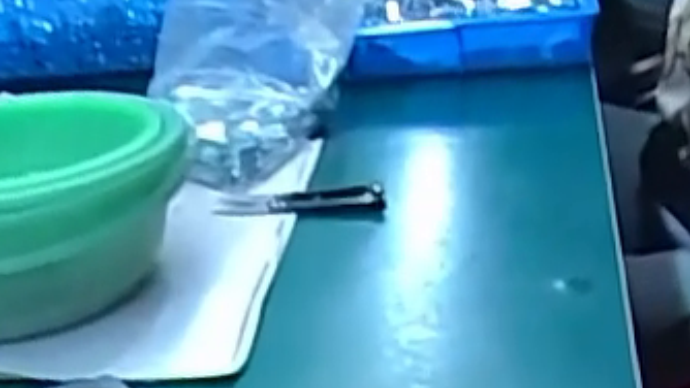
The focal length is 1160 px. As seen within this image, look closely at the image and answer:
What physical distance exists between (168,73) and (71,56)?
227mm

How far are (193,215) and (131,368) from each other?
0.186 meters

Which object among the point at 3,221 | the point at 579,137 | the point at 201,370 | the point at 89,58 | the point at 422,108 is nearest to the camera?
the point at 3,221

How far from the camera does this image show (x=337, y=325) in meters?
0.573

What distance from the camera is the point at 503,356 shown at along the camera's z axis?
1.746ft

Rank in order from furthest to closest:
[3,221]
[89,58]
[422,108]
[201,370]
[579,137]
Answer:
[89,58]
[422,108]
[579,137]
[201,370]
[3,221]

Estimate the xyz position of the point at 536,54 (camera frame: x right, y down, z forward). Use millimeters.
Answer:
(140, -102, 859)

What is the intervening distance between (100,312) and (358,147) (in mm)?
254

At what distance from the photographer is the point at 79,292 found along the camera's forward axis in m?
0.572

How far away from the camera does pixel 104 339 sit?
0.568 meters

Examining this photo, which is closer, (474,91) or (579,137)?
(579,137)

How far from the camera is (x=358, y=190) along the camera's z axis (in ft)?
2.279

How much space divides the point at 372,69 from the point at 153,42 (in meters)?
0.189

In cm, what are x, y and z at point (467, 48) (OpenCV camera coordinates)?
(9.1, -10.8, 86.5)

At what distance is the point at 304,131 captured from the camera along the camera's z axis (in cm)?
78.8

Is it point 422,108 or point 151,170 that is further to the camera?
point 422,108

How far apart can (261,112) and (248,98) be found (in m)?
0.014

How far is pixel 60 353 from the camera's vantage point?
563 mm

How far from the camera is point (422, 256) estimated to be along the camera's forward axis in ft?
2.066

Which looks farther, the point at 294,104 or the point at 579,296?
the point at 294,104

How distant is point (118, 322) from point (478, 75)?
0.382 meters

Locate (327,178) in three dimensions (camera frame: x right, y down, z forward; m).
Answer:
(-0.011, -0.010, 0.717)

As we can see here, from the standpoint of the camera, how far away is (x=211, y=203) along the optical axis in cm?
72.1
